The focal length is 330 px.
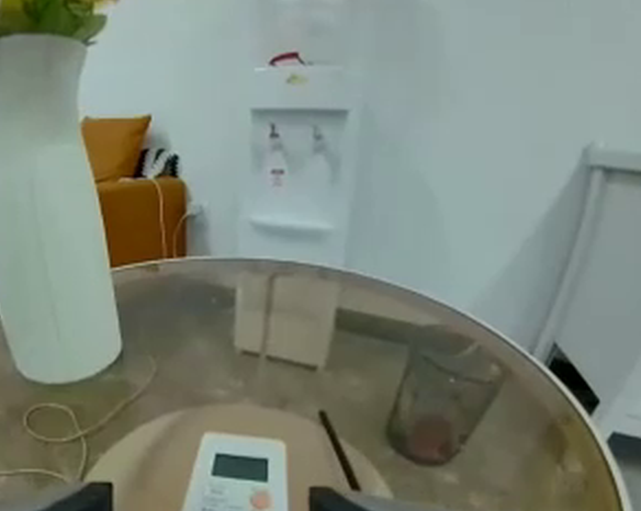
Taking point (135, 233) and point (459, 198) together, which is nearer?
point (135, 233)

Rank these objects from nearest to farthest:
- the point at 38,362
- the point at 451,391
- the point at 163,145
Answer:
1. the point at 38,362
2. the point at 451,391
3. the point at 163,145

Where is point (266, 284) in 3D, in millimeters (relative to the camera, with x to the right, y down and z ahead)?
(-72, 38, 451)

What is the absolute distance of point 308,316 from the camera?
1.252 feet

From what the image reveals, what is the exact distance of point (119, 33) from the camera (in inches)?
45.21

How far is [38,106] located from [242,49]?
3.845 feet

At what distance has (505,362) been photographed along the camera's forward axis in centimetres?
35.5

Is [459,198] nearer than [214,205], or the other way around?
[459,198]

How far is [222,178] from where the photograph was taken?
1.252 meters

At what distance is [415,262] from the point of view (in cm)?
121.7

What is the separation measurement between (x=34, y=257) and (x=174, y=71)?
129.9 centimetres

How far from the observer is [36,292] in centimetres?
16.2

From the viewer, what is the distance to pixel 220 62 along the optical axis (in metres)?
1.140

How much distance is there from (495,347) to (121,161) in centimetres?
128.1

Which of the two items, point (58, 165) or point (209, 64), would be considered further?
point (209, 64)

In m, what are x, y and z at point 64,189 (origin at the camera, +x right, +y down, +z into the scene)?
(-0.154, -0.049, 0.168)

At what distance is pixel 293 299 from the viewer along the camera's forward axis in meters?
0.420

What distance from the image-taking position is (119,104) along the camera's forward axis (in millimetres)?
1229

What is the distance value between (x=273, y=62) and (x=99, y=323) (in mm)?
916

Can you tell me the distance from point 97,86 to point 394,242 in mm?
1402

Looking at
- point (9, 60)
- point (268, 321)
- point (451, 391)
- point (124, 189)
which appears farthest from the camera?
point (124, 189)

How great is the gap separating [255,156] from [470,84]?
0.724 m

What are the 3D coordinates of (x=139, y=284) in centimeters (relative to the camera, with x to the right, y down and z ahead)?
(-23.2, 3.1, 38.5)
